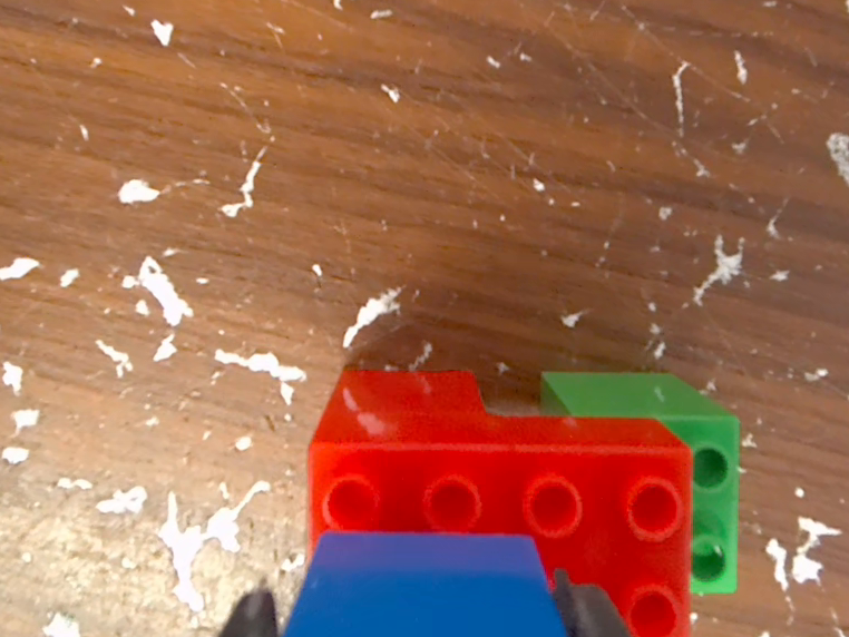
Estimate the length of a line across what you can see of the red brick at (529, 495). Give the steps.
Actual size: about 6.5 cm
Edges: (318, 427), (693, 548)
Apparent size = sqrt((693 - 318)^2 + (548 - 427)^2) = 394 px
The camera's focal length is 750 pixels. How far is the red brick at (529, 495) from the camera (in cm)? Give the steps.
Distance from the camera = focal length * actual size / apparent size = 750 * 6.5 / 394 = 12.4 cm
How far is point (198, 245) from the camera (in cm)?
18.3
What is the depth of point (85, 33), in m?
0.18
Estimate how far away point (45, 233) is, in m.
0.18
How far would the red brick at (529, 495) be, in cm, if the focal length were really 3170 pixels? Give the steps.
Distance from the camera = focal length * actual size / apparent size = 3170 * 6.5 / 394 = 52.3 cm
